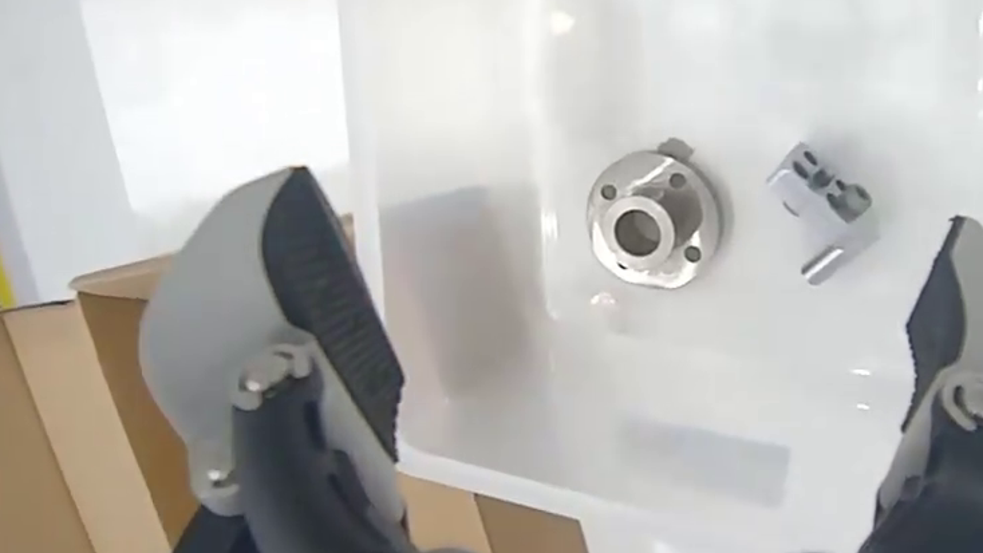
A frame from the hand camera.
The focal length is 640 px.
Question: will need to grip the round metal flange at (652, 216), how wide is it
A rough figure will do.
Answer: about 5cm

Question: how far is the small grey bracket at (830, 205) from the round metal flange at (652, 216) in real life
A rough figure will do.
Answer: about 6cm

